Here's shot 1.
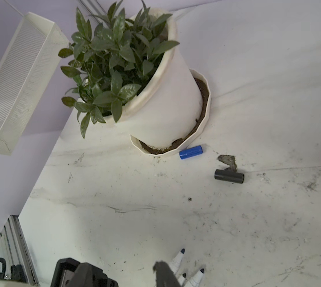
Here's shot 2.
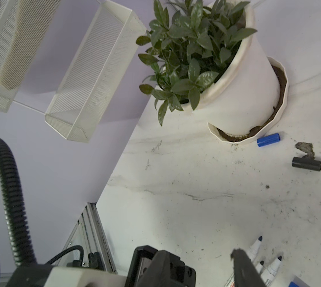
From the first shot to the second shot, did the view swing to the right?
No.

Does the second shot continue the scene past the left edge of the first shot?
Yes.

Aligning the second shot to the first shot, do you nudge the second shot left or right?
Left.

